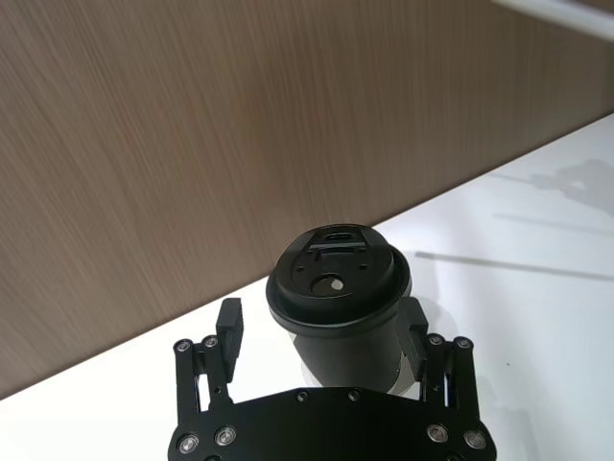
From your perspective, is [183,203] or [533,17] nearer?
[183,203]

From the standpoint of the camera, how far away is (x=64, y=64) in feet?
0.887

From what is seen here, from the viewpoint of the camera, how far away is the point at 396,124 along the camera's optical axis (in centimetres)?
42.2

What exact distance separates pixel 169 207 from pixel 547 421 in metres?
0.321

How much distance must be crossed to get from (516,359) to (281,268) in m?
0.174

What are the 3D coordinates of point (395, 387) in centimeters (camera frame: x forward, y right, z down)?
(25.5, 6.1, 10.5)

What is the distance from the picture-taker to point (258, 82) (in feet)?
1.105

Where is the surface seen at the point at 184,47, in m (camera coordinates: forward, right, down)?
(0.301, -0.098, -0.148)

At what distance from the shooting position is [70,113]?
283 mm

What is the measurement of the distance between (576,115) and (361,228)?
0.530 m

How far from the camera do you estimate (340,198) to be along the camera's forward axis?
0.425 meters

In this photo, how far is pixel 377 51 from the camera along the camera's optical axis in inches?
14.90

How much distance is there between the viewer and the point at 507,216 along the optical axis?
0.410 meters

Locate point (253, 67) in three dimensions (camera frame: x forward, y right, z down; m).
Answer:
(0.330, -0.046, -0.145)

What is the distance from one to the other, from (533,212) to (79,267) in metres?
0.457

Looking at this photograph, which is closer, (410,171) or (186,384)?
(186,384)

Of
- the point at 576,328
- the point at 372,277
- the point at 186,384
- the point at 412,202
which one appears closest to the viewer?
the point at 186,384

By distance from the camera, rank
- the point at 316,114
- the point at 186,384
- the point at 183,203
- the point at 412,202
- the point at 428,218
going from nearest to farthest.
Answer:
the point at 186,384 < the point at 183,203 < the point at 316,114 < the point at 428,218 < the point at 412,202

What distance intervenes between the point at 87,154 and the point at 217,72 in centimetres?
12.4

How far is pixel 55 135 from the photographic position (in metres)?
0.284

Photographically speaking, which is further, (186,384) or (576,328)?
(576,328)

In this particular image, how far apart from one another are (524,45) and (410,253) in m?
0.317

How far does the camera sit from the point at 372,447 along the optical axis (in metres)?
0.109
